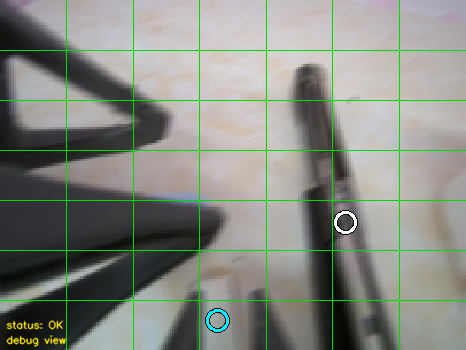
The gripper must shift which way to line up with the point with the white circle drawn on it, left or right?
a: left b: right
b
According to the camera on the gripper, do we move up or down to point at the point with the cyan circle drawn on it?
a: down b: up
a
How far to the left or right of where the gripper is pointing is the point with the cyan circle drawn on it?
left by 0.003 meters
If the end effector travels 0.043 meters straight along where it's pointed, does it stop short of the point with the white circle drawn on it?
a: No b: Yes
b
